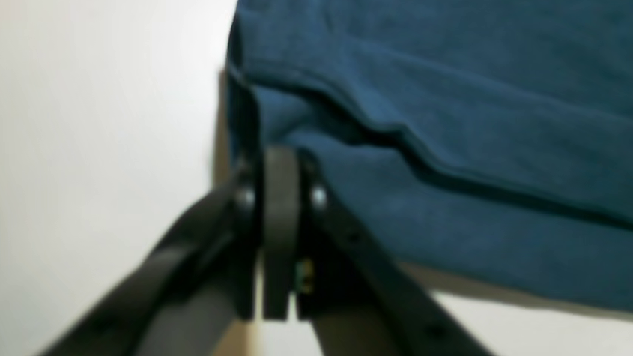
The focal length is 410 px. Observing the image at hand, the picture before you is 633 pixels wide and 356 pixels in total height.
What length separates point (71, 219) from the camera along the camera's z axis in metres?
0.137

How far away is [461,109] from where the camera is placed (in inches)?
7.58

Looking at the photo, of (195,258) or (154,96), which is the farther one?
(154,96)

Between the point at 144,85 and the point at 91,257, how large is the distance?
0.220 feet

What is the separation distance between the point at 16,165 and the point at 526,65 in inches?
8.94

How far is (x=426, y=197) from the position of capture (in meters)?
0.178

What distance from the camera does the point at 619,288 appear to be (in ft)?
0.640

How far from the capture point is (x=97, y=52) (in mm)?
149

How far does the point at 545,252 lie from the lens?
0.191 meters

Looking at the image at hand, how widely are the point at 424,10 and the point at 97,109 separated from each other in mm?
151

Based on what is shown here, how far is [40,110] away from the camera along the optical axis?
140mm

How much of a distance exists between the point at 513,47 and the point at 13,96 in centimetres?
22.0

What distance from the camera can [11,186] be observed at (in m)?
0.133

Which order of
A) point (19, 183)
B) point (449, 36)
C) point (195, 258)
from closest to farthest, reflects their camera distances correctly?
point (195, 258) → point (19, 183) → point (449, 36)

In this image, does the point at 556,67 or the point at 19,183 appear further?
the point at 556,67

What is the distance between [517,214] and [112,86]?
0.587 feet

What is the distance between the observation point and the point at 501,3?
212mm

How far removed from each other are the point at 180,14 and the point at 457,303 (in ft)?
0.533

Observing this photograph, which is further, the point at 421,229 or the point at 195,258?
the point at 421,229

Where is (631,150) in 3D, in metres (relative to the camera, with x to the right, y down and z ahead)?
(0.147, -0.012, 0.209)

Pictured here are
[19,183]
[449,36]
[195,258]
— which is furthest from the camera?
[449,36]

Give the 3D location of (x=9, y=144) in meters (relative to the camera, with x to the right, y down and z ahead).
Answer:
(-0.111, -0.012, 0.135)

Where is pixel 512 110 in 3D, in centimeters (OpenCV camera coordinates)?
(8.8, -3.0, 19.8)
